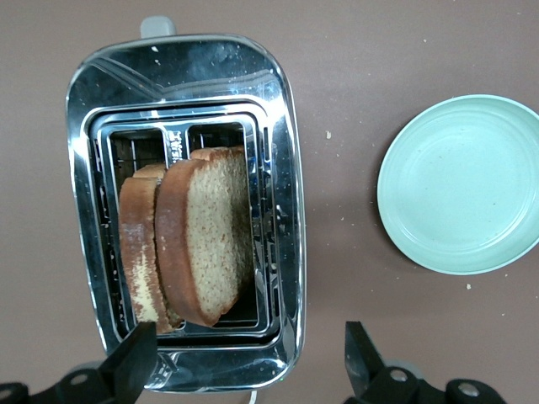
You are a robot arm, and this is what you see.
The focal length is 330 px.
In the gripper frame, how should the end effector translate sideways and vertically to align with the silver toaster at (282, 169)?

Right: 1.7 centimetres, up: 8.1 centimetres

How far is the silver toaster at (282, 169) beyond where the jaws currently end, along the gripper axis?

4.9 centimetres

